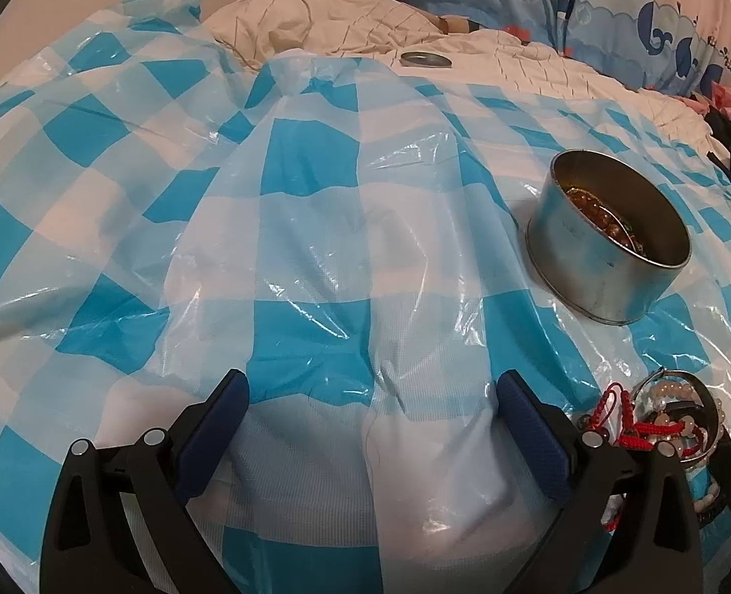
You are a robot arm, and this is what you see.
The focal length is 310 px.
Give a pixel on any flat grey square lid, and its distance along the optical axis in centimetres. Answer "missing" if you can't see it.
missing
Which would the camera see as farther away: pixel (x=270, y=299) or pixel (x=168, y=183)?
Pixel (x=168, y=183).
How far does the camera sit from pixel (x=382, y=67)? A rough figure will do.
27 cm.
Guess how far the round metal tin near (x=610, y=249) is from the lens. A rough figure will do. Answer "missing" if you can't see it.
10 cm.
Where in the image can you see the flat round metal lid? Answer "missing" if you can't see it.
(x=426, y=60)
